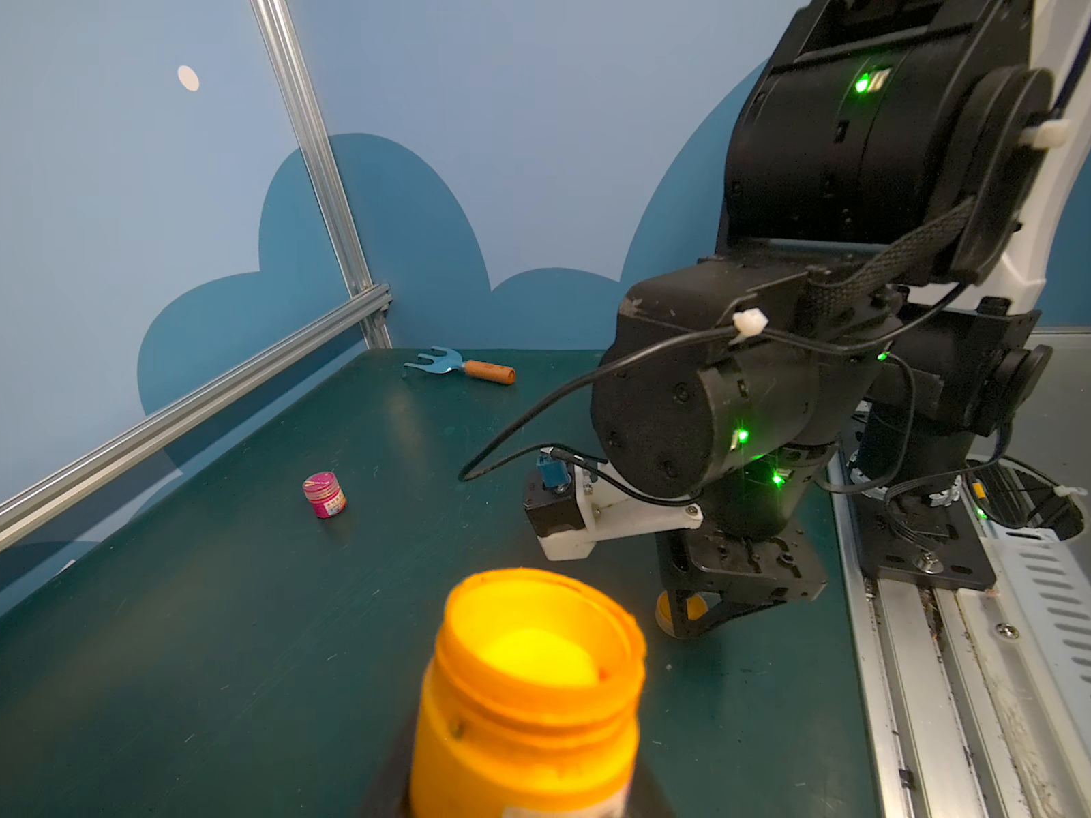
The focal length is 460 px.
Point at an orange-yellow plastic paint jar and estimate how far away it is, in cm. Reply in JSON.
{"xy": [529, 734], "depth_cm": 5.6}
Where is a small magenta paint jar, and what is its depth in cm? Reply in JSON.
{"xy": [324, 492], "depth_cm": 45.3}
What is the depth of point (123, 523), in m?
0.53
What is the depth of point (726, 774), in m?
0.24
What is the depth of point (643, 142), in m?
0.55
